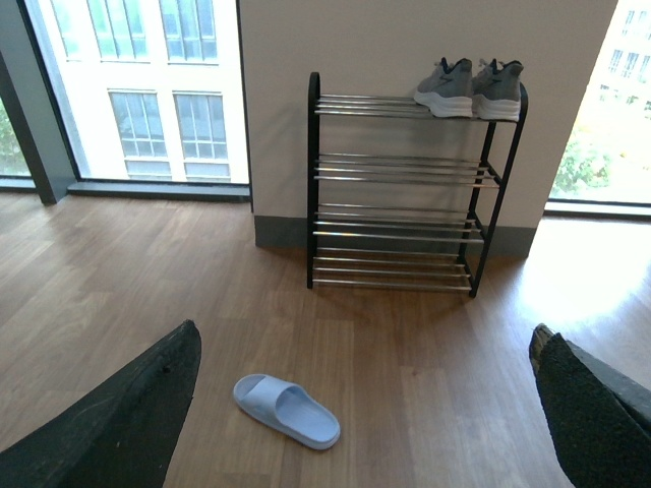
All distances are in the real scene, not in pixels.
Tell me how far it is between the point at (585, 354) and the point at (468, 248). 123 cm
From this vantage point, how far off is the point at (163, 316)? 101 cm
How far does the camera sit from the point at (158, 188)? 161 cm
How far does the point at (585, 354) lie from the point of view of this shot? 9 cm
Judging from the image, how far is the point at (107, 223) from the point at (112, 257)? 25 cm
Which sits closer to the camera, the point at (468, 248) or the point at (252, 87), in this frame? the point at (252, 87)
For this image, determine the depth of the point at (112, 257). 123 cm
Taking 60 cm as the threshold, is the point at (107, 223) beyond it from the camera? yes
